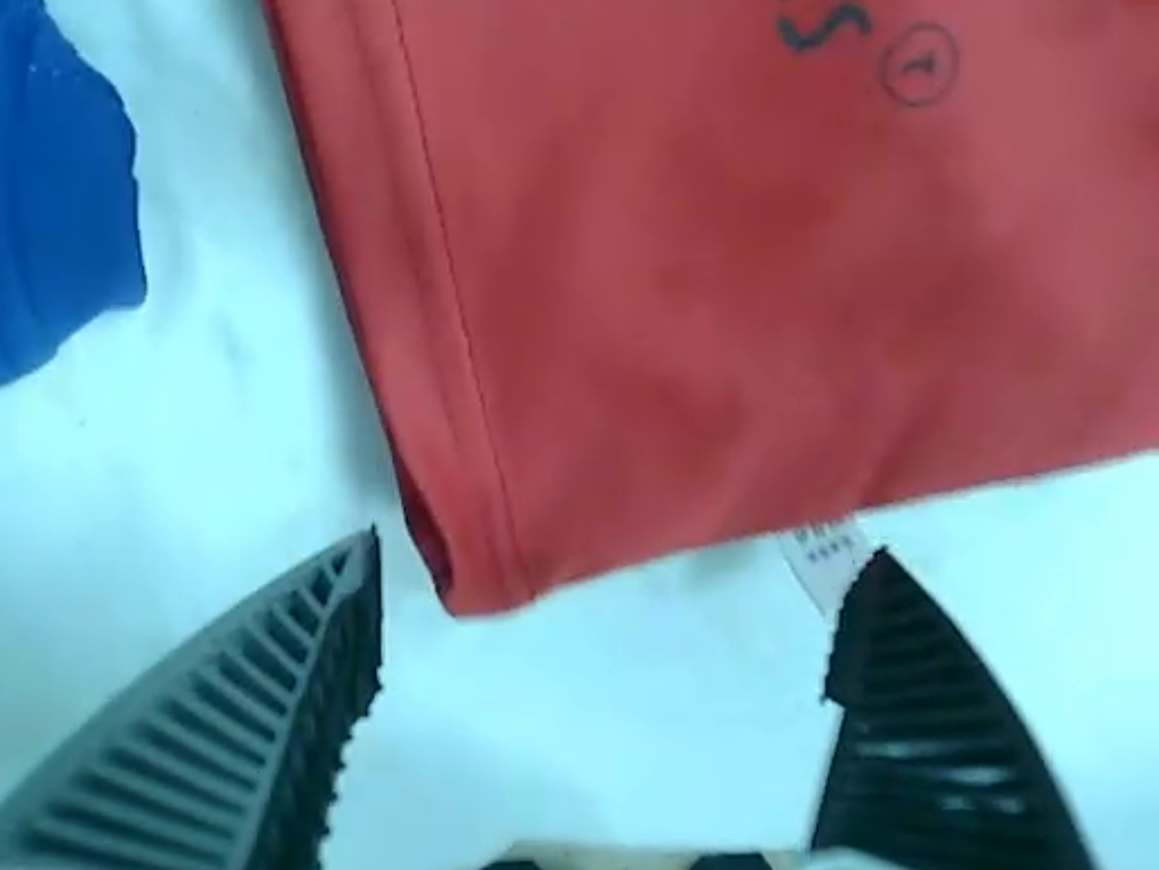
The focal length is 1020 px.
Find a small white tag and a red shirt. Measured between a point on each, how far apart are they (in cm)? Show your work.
Small white tag: at (826, 555), depth ≈ 19.7 cm
Red shirt: at (736, 149), depth ≈ 16.7 cm
Gap across the image ≈ 7.6 cm
Depth gap = 19.7 - 16.7 = 3.0 cm
Distance = √(gap across the image² + depth gap²) = √(7.6² + 3.0²) = 8.2 cm
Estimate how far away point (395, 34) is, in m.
0.158
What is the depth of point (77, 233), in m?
0.154
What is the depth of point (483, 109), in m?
0.163
